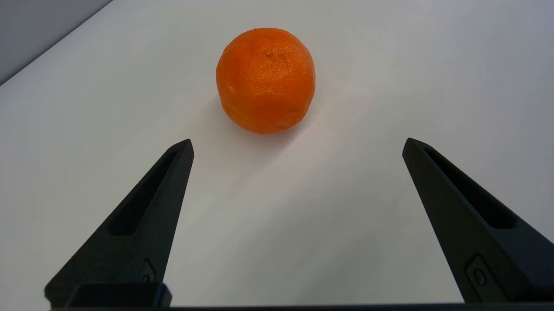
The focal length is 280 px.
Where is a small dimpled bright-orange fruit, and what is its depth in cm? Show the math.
Position in the image: (265, 80)
Edges: (262, 28), (269, 133)
Apparent span = sqrt((269 - 262)**2 + (133 - 28)**2) = 105 px
Real span ~ 7.3 cm
Distance from the camera = focal length * real span / apparent span = 280 * 7.3 / 105 = 19.5 cm
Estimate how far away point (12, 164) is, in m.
0.24
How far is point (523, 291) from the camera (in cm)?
6.2
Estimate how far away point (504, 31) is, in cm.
28.2
